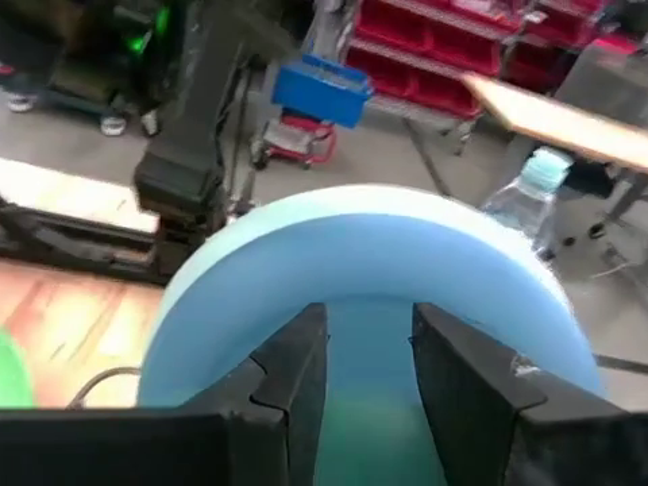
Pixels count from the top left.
* **closer one (point [319, 384], point [366, 60]):** Point [319, 384].
* **depth of point [645, 185]:** 2.58 m.
* **which nearer point [77, 166] or point [143, 270]:** Point [143, 270].
* **point [628, 105] z-depth:** 2.42 m.
* **point [344, 145] depth value:** 3.11 m.
* **point [143, 270] → point [77, 166] length:** 1.77 m.
* **point [645, 185] to point [344, 145] dist:** 1.86 m.
* **3D dist point [366, 60] to point [319, 384]:** 3.35 m.
